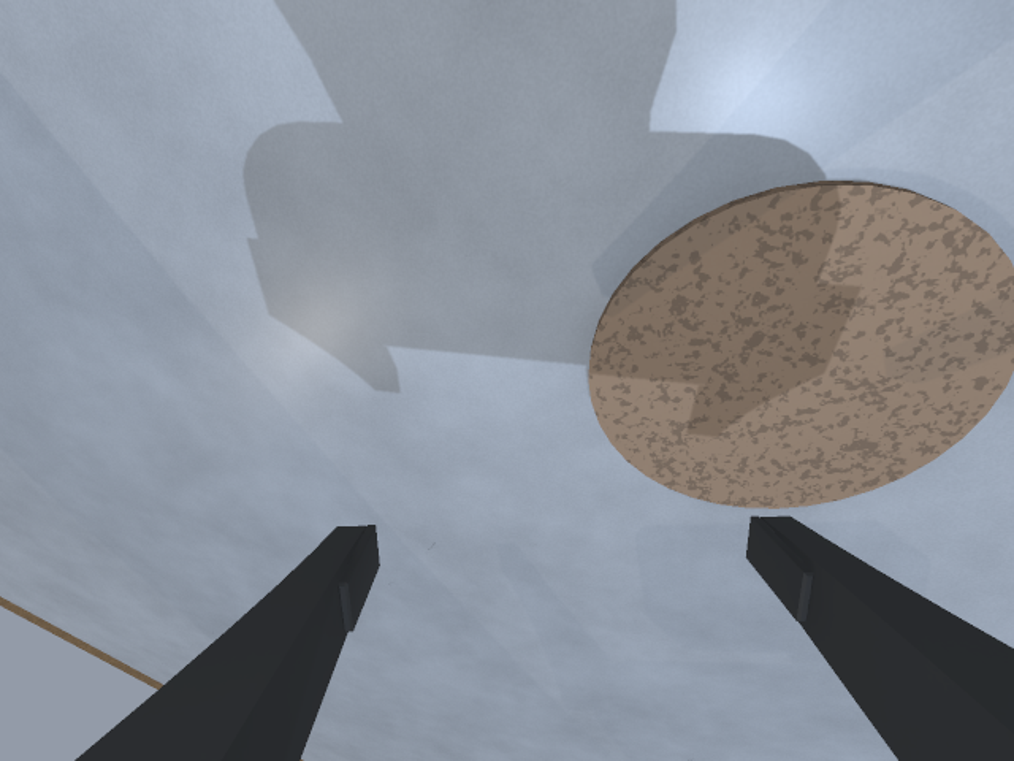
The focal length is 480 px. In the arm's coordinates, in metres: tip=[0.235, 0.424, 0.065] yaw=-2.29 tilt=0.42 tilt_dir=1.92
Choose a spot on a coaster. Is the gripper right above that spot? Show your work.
Coaster: at (804, 344)
Where the gripper would land: (580, 401)
Error right in the picture ≈ 0.056 m
Error up in the picture ≈ 0.030 m
Picture right, in the arm's axes = (cos(yaw), sin(yaw)) = (cos(-2.29), sin(-2.29)) = (-0.659, -0.752)
Picture up, in the arm's axes = (-sin(yaw), cos(yaw)) = (0.752, -0.659)
Move = error right · picture right + error up · picture up = 0.056 · (-0.659, -0.752) + 0.030 · (0.752, -0.659) = (-0.014, -0.062) m
Target = tip + move = (0.235, 0.424) + (-0.014, -0.062) = (0.221, 0.362) m
Length of the move = √((-0.014)² + (-0.062)²) = 0.064 m
Lined up (within 0.02 m)? 0.064 ≥ 0.02, so no
